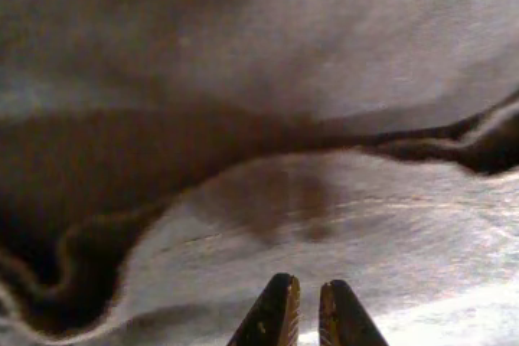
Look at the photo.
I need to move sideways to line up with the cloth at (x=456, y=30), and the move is 0.020 meters right.
